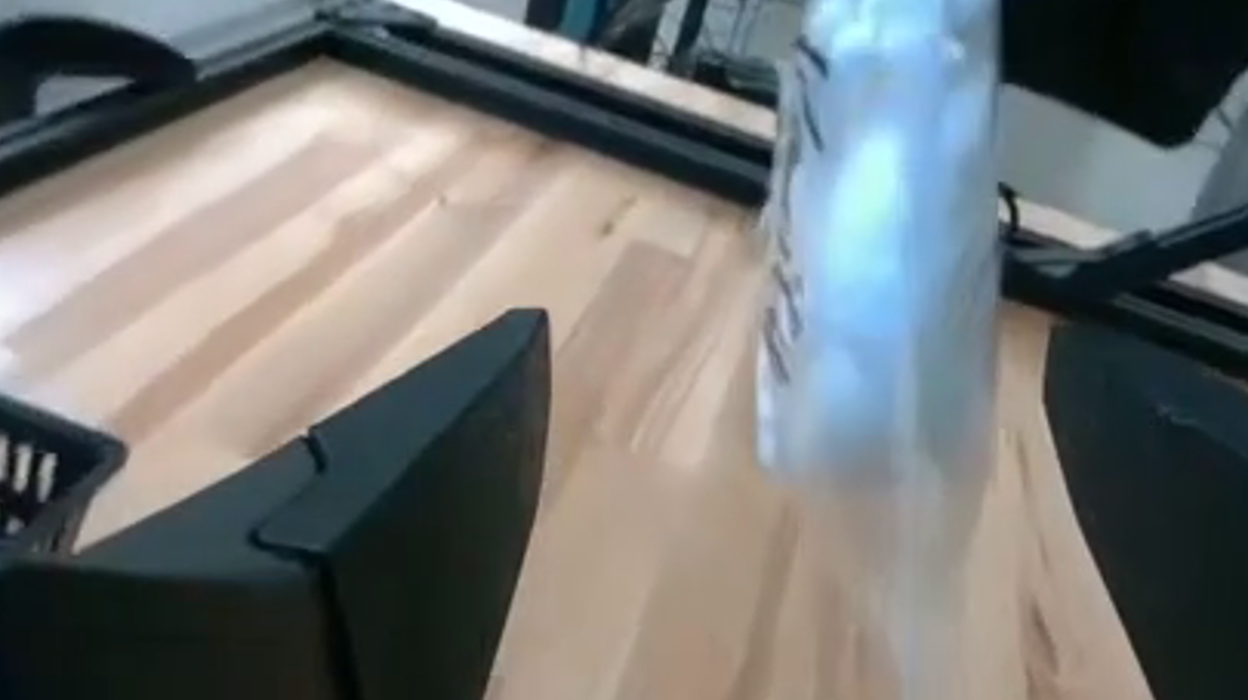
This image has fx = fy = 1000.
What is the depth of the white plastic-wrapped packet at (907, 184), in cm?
11.6
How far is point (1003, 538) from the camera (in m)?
0.412
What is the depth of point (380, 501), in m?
0.066
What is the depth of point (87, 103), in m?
0.484
